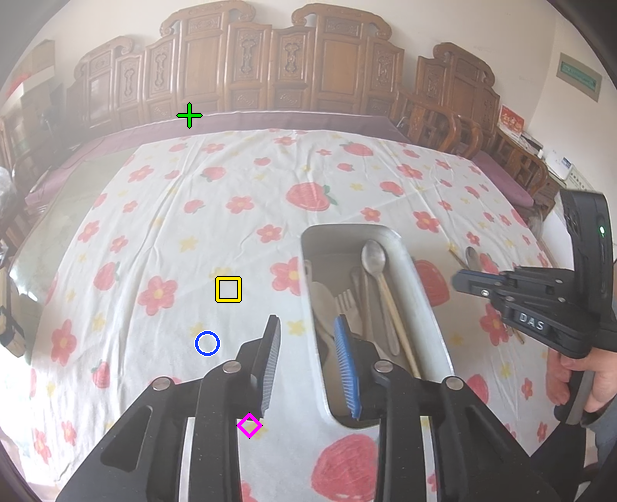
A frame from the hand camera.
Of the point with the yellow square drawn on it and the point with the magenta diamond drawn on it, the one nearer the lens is the point with the magenta diamond drawn on it.
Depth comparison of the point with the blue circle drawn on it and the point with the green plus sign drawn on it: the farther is the point with the green plus sign drawn on it.
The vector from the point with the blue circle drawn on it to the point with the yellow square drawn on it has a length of 0.069 m.
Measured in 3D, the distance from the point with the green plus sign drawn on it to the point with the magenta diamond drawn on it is 1.351 m.
